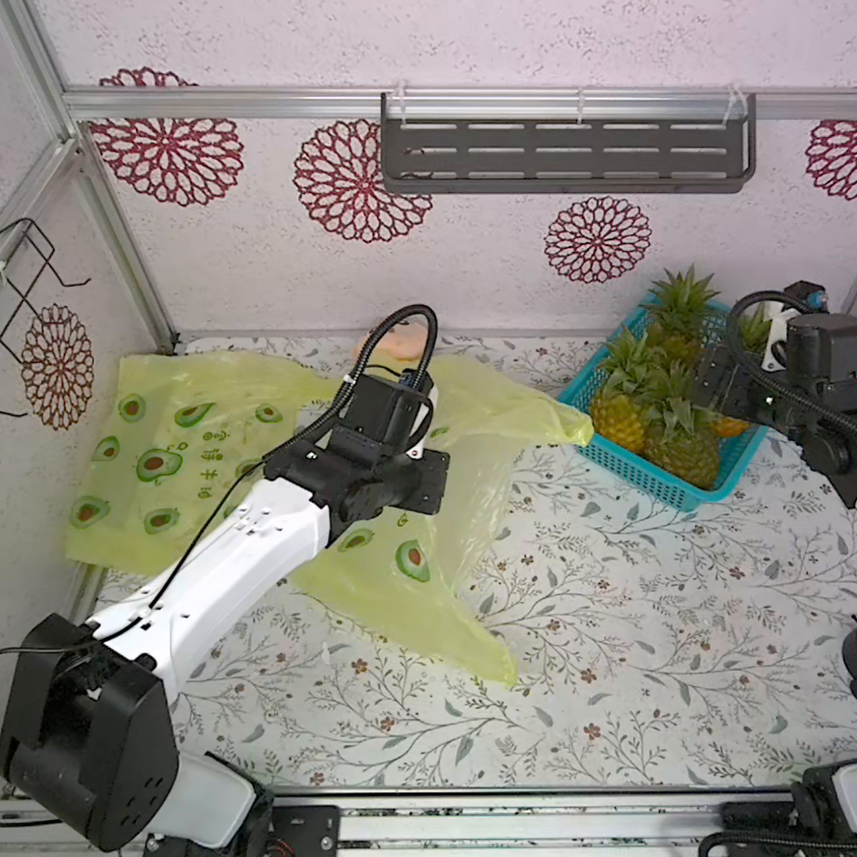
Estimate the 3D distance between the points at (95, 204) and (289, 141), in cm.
30.1
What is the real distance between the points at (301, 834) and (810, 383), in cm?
68.0
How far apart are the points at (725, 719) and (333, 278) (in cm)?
85.5
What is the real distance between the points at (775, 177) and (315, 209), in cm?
69.1
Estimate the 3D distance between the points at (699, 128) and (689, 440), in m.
0.43
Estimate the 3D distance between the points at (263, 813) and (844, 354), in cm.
66.0
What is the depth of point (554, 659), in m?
0.89
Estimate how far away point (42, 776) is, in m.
0.44
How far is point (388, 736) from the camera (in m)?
0.83
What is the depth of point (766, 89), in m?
0.94
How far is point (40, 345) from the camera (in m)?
0.93
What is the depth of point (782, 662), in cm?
88.5
